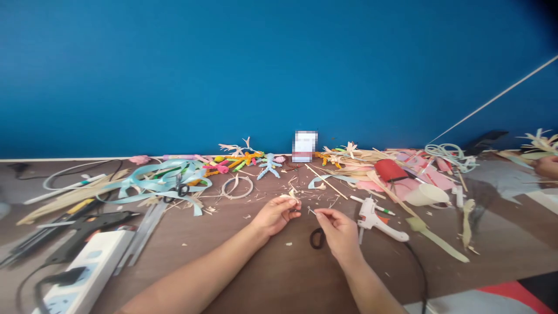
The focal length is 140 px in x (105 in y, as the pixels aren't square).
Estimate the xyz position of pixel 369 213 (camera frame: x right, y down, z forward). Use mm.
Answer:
(217, 201, 365)

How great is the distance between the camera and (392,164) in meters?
0.456

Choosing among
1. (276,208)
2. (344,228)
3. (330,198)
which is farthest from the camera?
(330,198)

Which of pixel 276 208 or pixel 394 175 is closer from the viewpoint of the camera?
pixel 276 208

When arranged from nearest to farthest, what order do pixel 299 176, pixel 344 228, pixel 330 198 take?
pixel 344 228 → pixel 330 198 → pixel 299 176

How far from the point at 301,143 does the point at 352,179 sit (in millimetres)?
237

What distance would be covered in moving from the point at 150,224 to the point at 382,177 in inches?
25.92

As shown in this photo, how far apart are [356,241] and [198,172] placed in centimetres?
43.9

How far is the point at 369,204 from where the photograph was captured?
381mm

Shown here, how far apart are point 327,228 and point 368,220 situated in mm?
160

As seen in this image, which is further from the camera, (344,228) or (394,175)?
(394,175)

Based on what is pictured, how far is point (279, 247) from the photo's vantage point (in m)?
0.305

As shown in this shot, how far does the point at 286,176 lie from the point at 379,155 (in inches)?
14.56

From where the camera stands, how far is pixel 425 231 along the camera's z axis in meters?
0.353

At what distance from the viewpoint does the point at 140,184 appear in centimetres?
36.1

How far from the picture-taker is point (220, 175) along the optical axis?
441 millimetres

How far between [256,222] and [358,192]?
326 millimetres

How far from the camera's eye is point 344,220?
0.272 metres

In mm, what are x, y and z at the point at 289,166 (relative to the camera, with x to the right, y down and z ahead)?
(12, 54, 502)

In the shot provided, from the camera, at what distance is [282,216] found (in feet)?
1.081

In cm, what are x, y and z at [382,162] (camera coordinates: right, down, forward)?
(32.5, 3.3, 47.5)

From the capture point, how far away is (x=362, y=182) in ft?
1.535
